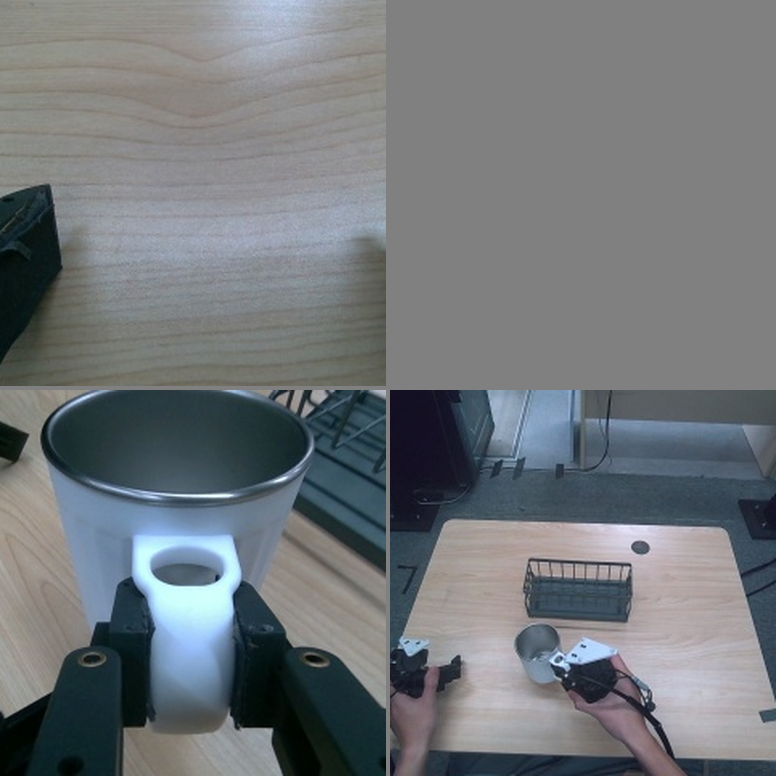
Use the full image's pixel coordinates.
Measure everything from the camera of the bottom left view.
[request] Depth reading at the white mug near 176,511?
[reply] 8.8 cm
[request] distance camera pixel 136,739
[reply] 15.6 cm
[request] Give the depth of pixel 42,423 relative to the camera.
[reply] 29.3 cm
[request] Which is closest to the camera between pixel 5,577 and pixel 187,736?
[reply] pixel 187,736
[request] Please estimate how far pixel 5,577 lies from the white mug near 176,511.
[reply] 15.8 cm
[request] Is the distance from the camera to pixel 81,611 greater than the distance to pixel 312,488? Answer yes or no.
[reply] no
